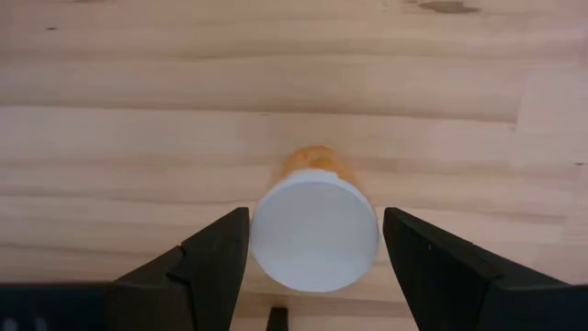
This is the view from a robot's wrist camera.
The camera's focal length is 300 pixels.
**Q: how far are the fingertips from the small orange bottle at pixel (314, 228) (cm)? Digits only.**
0.4

